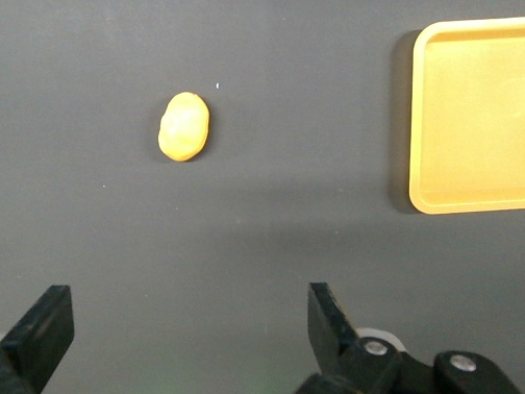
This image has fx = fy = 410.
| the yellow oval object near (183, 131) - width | 0.063 metres |
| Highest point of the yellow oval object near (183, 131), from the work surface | 0.052 metres |
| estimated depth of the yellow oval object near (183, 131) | 0.521 metres |
